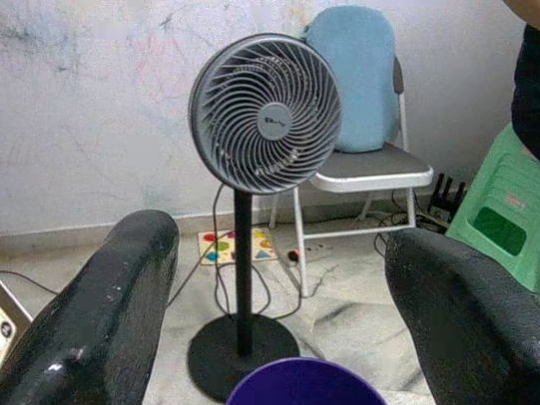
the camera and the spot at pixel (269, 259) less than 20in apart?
No.
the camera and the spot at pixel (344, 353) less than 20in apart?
No.
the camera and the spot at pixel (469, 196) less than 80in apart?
Yes.
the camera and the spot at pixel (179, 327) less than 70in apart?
Yes.
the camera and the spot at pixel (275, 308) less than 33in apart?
No.
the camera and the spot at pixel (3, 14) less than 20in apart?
No.
